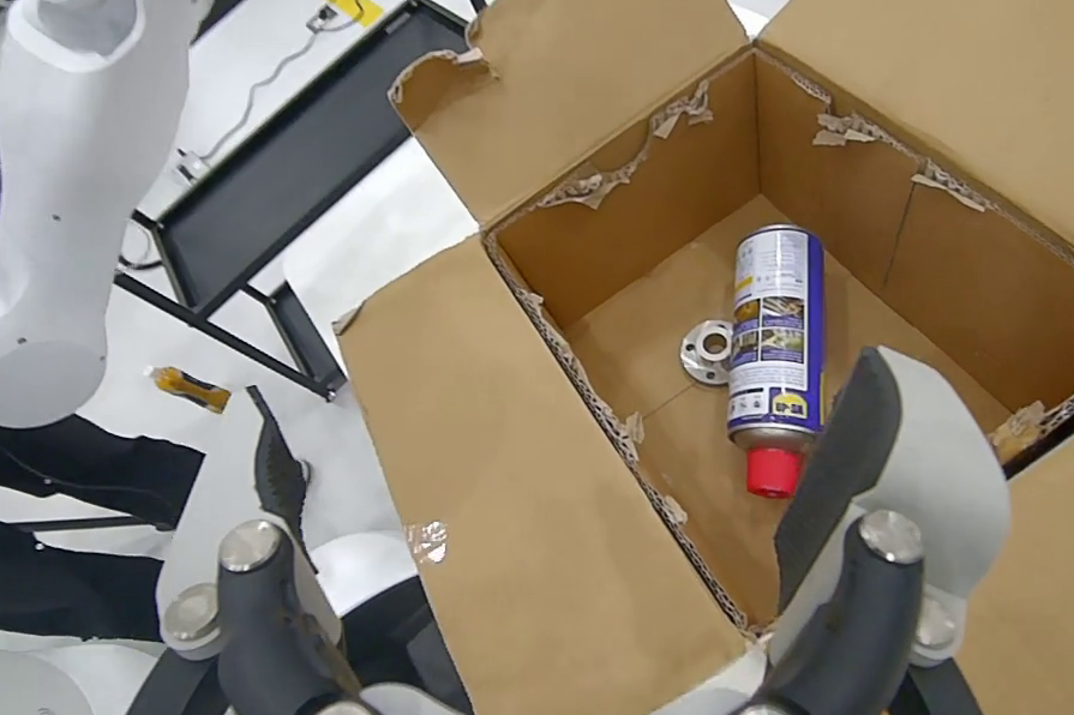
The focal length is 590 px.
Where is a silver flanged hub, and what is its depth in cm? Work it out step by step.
Location: (708, 342)
Opposite edges: (702, 383), (707, 321)
Size in the image = sqrt((707 - 702)^2 + (383 - 321)^2) = 62 px
Physical size ≈ 5.1 cm
Depth = focal length * physical size / size in the image = 590 * 5.1 / 62 = 48.5 cm
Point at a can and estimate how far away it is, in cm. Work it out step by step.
Location: (778, 281)
Opposite edges: (772, 497), (782, 225)
Size in the image = sqrt((782 - 772)^2 + (497 - 225)^2) = 272 px
Physical size ≈ 19.7 cm
Depth = focal length * physical size / size in the image = 590 * 19.7 / 272 = 42.7 cm
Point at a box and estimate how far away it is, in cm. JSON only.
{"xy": [1039, 188], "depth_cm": 29.0}
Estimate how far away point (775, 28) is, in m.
0.398
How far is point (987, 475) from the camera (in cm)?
8.0
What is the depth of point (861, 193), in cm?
39.8
